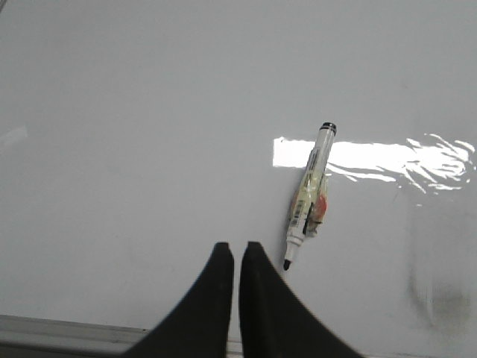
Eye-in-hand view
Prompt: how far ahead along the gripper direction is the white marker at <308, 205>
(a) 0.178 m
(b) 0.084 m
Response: a

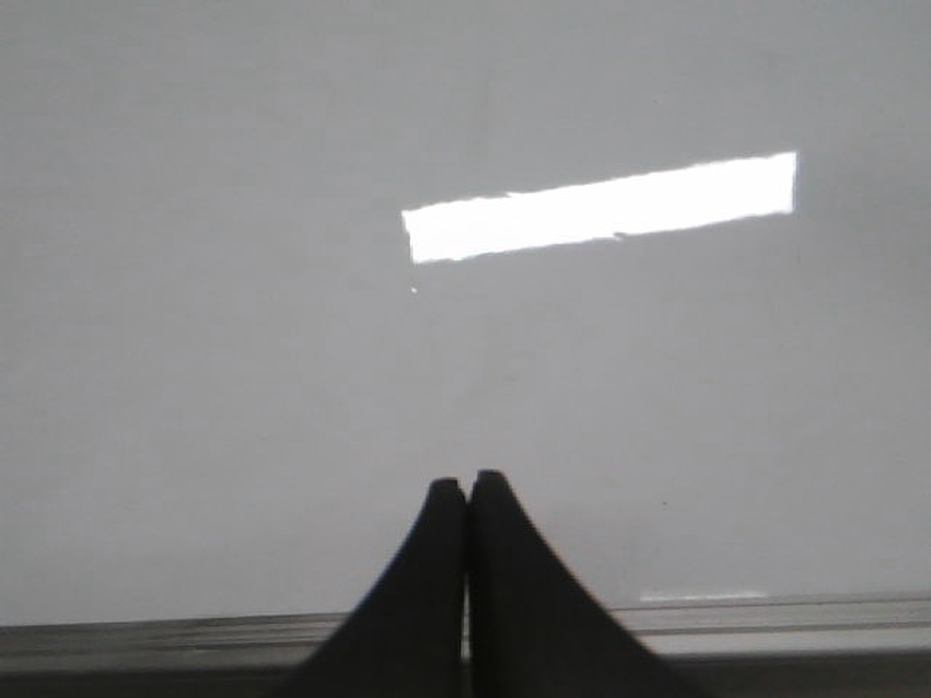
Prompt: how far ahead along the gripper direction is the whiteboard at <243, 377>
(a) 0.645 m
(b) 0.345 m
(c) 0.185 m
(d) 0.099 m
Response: c

